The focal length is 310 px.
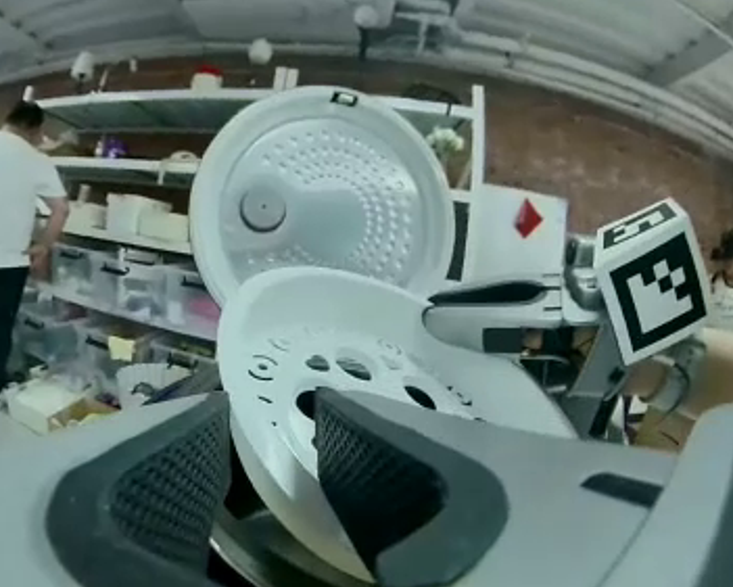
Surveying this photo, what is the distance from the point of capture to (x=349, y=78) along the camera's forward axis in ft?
6.275

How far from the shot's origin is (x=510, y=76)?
1.993 m

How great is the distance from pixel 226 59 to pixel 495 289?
2.487 m

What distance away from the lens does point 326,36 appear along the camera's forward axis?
5.547ft

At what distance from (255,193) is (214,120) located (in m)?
1.843

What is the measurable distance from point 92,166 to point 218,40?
131.5 cm

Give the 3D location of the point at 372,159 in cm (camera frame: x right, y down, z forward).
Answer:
(1.1, -13.3, 30.6)

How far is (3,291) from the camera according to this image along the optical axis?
2.889 feet

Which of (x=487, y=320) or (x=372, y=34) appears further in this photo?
(x=372, y=34)

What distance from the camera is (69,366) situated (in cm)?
128.1

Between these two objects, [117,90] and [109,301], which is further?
[117,90]

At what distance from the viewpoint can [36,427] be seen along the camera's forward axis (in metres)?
0.924

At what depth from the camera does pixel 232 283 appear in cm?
26.2

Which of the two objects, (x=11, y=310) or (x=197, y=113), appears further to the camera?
(x=197, y=113)

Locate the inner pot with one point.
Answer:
(287, 560)

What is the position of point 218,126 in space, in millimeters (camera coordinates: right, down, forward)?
(-920, -1089, 1701)

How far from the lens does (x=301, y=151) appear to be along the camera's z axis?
0.908 ft

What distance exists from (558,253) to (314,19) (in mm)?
1930
